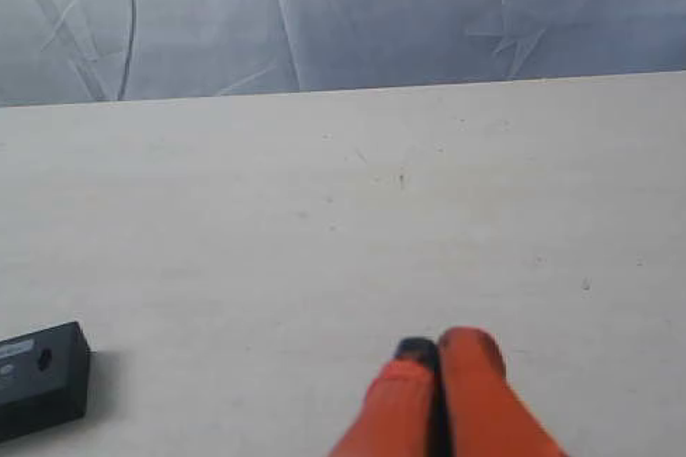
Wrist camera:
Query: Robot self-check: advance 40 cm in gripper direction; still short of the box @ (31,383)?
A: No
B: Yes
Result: A: No
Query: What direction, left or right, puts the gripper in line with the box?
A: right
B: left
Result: B: left
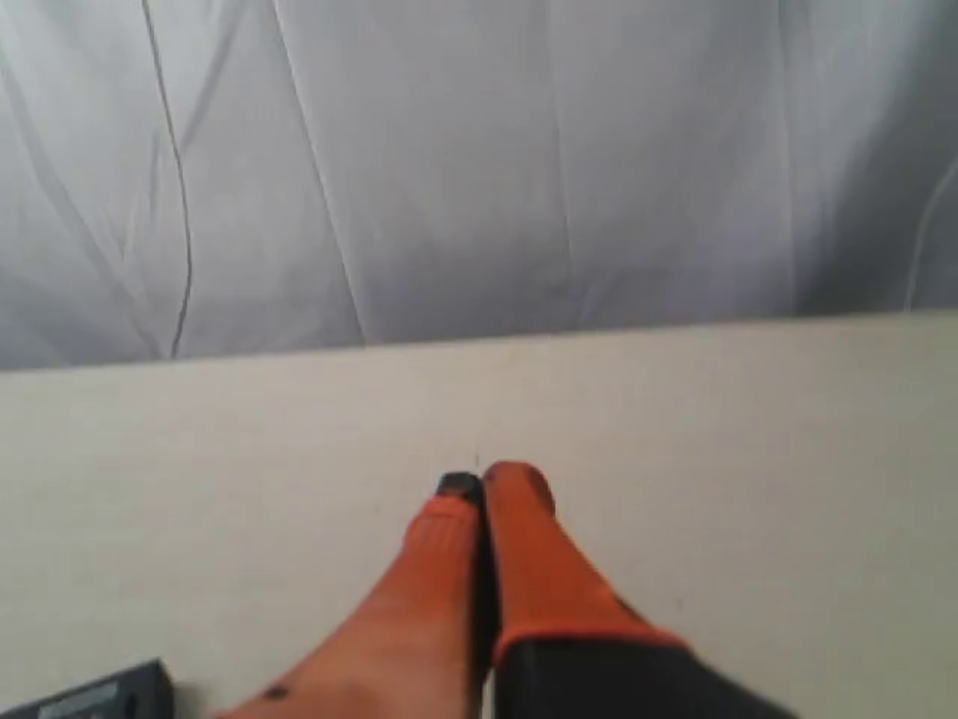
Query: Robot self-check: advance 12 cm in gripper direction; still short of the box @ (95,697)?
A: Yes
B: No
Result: A: Yes
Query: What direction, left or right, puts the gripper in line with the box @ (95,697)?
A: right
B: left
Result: B: left
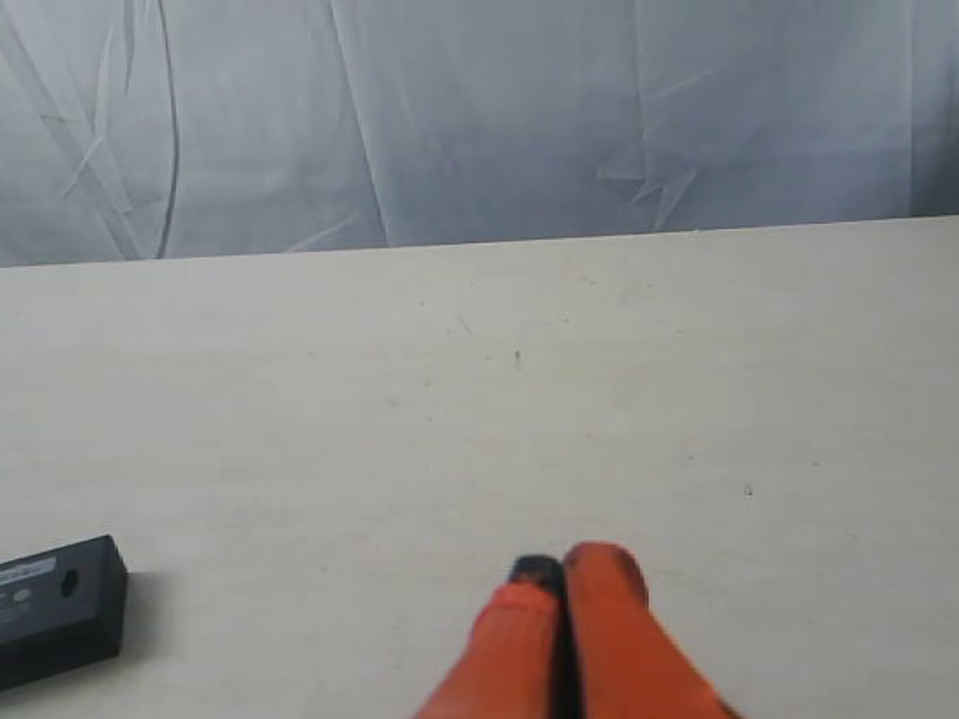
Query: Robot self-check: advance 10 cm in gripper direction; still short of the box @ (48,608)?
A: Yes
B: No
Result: A: Yes
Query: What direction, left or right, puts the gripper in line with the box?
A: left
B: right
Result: A: left
